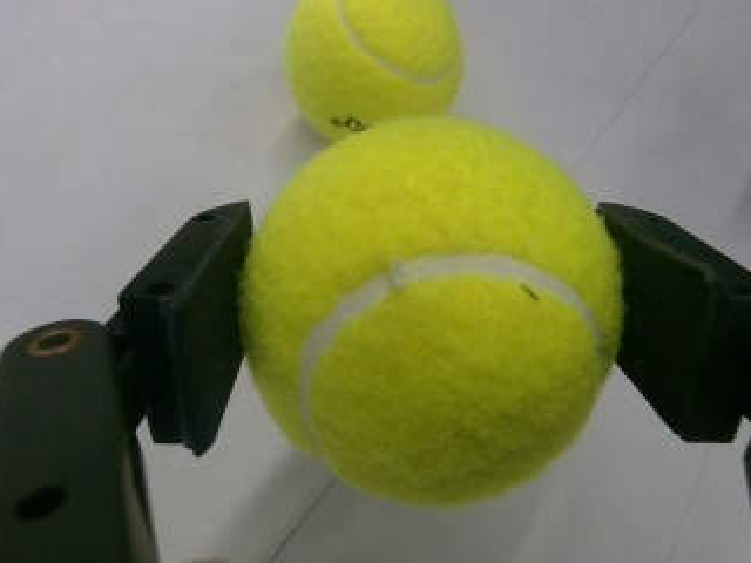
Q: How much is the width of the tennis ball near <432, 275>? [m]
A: 0.064 metres
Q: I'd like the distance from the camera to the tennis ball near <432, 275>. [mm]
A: 73 millimetres
